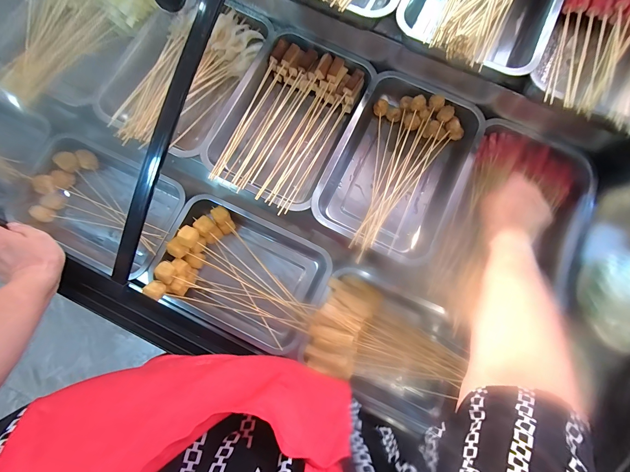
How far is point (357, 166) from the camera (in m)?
0.454
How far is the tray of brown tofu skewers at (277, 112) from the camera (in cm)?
49.7
